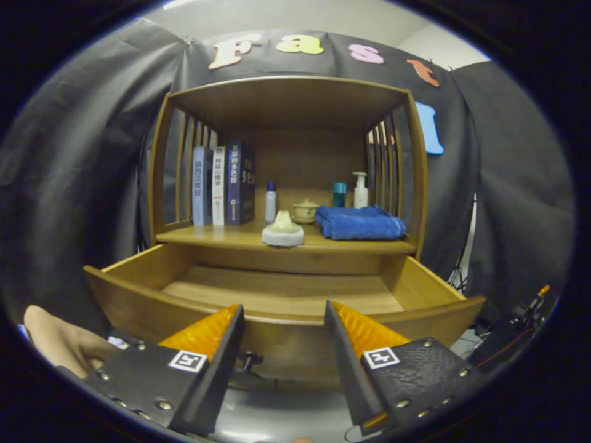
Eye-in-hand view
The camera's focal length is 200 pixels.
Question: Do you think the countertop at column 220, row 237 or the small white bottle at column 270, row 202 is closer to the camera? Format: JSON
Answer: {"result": "countertop"}

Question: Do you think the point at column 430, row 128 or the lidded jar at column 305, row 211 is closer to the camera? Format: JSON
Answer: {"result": "lidded jar at column 305, row 211"}

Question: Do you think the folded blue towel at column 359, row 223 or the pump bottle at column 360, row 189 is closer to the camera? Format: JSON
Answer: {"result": "folded blue towel"}

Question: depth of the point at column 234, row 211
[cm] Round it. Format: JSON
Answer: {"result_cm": 53}

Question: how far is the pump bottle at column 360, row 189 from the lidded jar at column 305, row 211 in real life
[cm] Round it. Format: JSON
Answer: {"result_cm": 19}

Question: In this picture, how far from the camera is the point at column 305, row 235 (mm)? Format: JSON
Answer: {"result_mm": 433}

